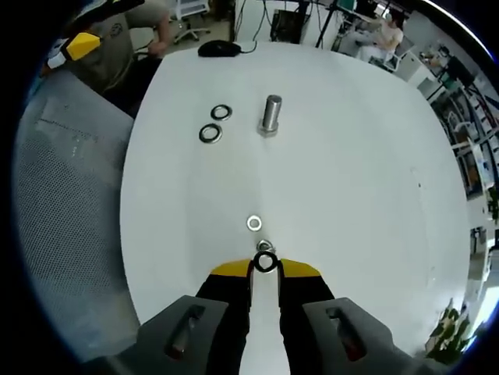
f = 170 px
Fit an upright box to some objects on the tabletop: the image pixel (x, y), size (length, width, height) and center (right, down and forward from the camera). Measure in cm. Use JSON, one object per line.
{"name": "silver metal bolt", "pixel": [268, 126], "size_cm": [2.6, 2.1, 6.7], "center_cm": [2.7, -9.2, 20.7]}

